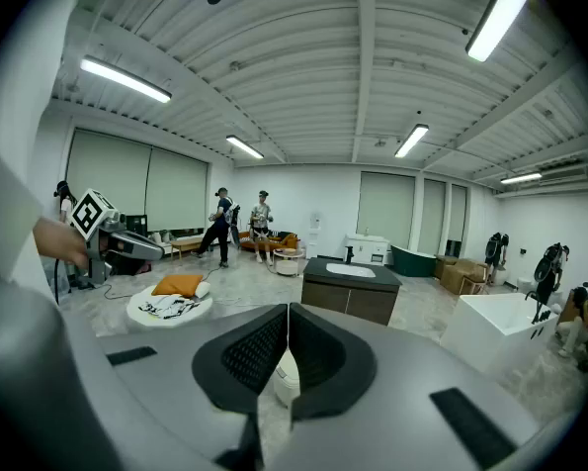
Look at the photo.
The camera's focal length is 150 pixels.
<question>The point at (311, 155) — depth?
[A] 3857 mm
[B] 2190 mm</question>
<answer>A</answer>
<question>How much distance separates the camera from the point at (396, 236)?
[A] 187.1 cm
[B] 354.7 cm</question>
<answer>B</answer>
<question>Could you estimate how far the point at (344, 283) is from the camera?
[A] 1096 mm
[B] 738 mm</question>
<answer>A</answer>
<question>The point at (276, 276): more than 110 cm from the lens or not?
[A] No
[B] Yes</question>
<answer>B</answer>
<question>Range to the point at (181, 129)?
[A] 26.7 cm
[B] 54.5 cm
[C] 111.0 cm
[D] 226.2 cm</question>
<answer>D</answer>
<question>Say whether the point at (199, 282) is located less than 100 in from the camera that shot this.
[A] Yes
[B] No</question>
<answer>A</answer>
